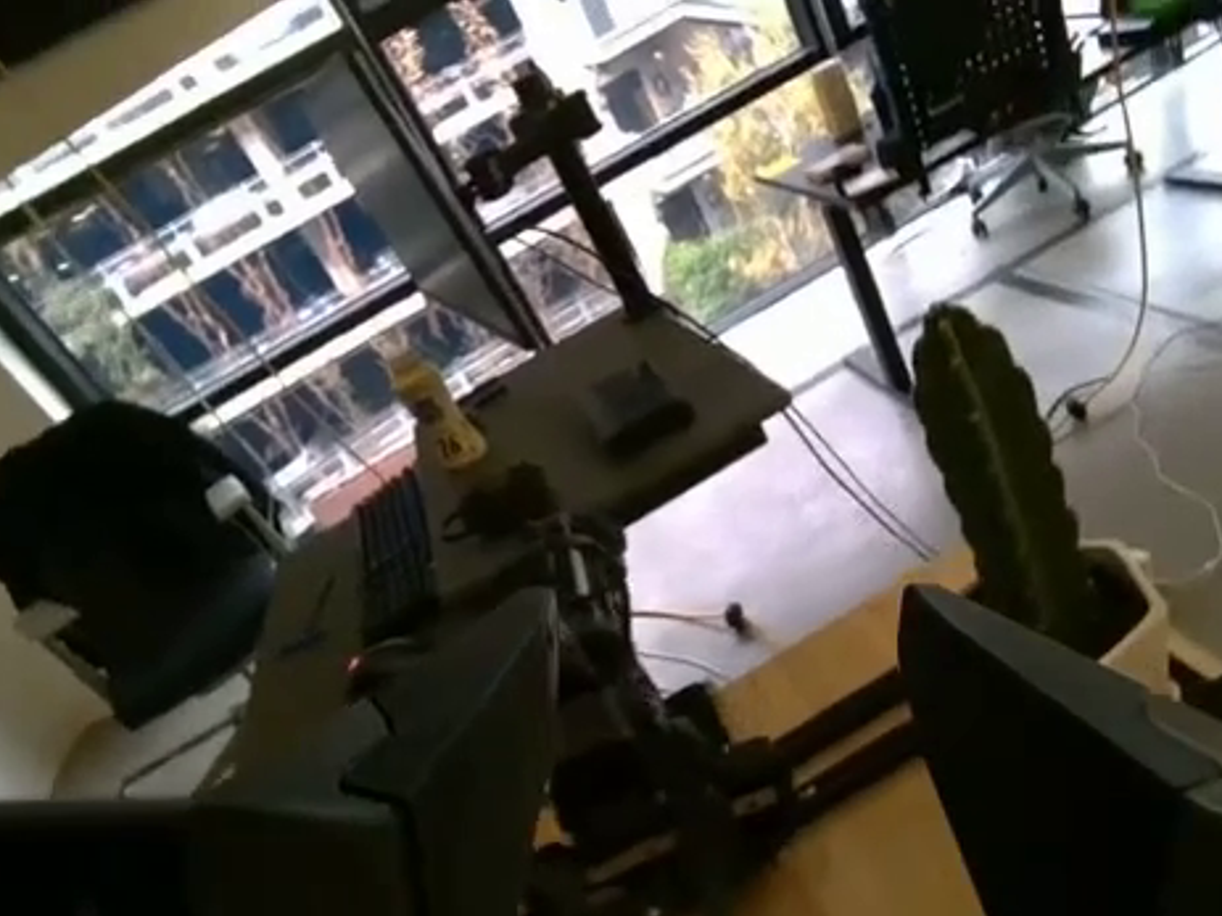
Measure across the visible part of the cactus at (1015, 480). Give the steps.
True size ≈ 6.2 cm
Endpoints: (955, 501), (1057, 467)
Apparent size = √((1057 - 955)² + (501 - 467)²) = 108 px
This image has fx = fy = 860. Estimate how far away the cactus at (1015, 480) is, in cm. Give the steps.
Depth = focal length · true size / apparent size = 860 · 6.2 / 108 = 49.4 cm
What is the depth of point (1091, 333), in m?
2.583
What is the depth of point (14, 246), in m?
3.018
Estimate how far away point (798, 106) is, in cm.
360.4
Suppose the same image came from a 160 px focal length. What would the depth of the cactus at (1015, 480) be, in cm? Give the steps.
Depth = focal length · true size / apparent size = 160 · 6.2 / 108 = 9.2 cm
